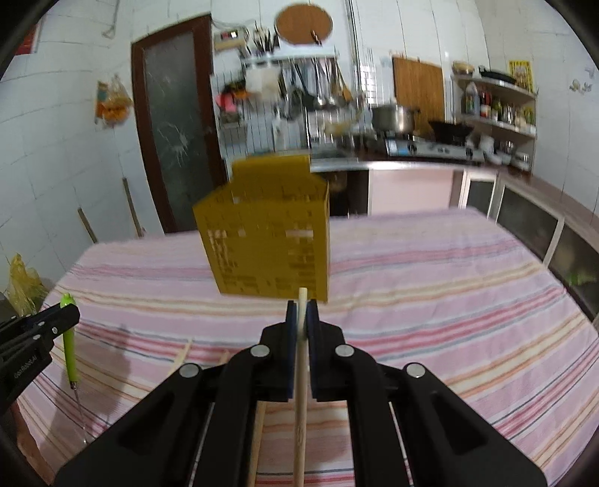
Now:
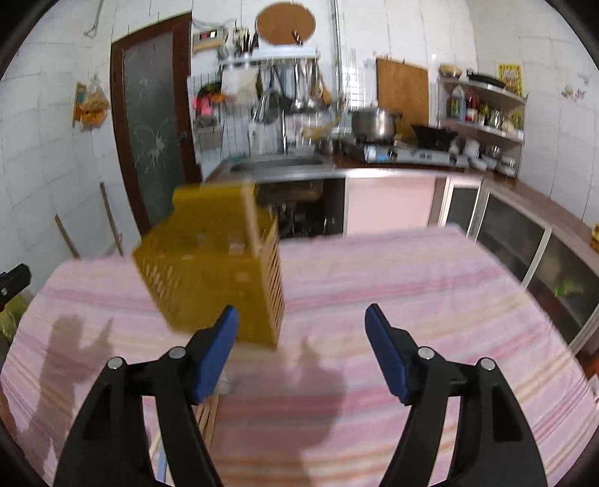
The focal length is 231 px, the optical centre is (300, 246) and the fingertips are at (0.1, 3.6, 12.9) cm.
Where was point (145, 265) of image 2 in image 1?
[205, 224]
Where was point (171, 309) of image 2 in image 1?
[223, 269]
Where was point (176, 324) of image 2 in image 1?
[226, 287]
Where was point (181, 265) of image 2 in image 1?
[247, 219]
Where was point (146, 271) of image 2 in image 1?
[205, 230]
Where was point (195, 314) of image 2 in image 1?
[253, 270]
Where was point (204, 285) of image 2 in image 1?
[267, 237]
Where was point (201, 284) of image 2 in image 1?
[265, 237]
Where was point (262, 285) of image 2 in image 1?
[322, 239]
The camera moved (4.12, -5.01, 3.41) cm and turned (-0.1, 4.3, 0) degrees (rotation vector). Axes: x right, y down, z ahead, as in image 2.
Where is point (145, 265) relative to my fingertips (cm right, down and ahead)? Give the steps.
Match in image 1: (205, 224)
Lens distortion: too large to triangulate
Depth by eye ~ 20.5 cm
Right of the camera ~ -16.5 cm
Down from the camera ~ 2.1 cm
Offset = (right, down, depth) - fingertips = (-16.5, 2.1, 20.5) - (0.1, 3.6, 12.9) = (-16.6, -1.5, 7.6) cm
Would the fingertips close on that exact spot? no
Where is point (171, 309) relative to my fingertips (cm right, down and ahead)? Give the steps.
Match in image 1: (223, 269)
Lens distortion: too large to triangulate
Depth by eye ~ 23.7 cm
Right of the camera ~ -15.3 cm
Down from the camera ~ 7.6 cm
Offset = (right, down, depth) - fingertips = (-15.3, 7.6, 23.7) - (0.1, 3.6, 12.9) = (-15.4, 4.0, 10.8) cm
Would the fingertips close on that exact spot? no
